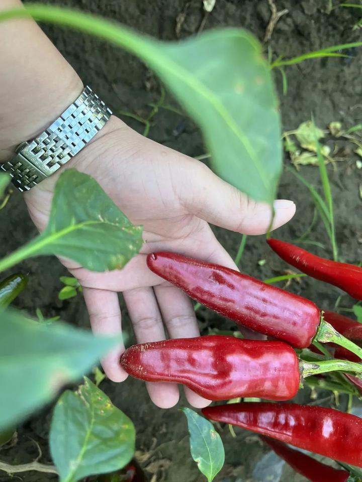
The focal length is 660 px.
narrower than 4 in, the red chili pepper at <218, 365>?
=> Yes
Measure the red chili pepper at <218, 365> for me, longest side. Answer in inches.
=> Approximately 4.5 in
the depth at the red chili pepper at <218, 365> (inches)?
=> Approximately 16.7 in
